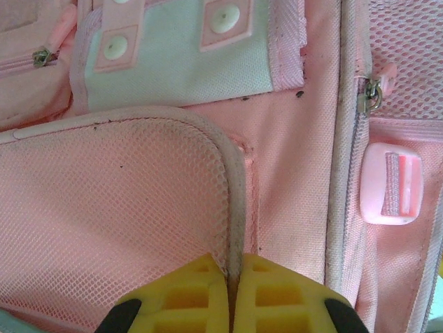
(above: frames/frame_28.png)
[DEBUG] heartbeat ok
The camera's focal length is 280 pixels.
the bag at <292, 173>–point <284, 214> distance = 1.7 centimeters.
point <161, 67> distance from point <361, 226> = 11.8 centimeters.
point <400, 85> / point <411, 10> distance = 3.4 centimeters.
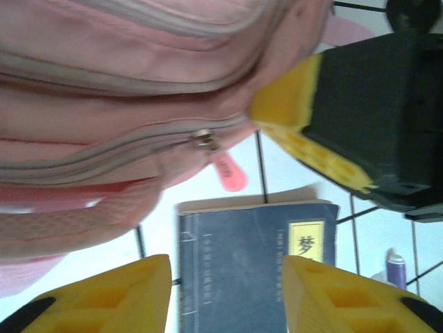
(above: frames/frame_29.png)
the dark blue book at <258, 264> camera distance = 20.7 centimeters.
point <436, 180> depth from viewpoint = 9.5 centimeters.
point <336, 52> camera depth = 11.1 centimeters.
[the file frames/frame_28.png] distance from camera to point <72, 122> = 10.4 centimeters.
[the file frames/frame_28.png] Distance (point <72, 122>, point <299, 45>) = 9.5 centimeters.
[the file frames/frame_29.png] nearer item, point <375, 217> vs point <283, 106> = Point <283, 106>.
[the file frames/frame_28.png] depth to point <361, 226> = 12.4 centimeters.
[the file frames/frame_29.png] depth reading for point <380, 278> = 28.9 centimeters.
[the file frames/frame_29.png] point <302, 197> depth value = 23.7 centimeters.
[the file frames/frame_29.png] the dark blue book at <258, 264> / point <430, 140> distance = 14.5 centimeters.
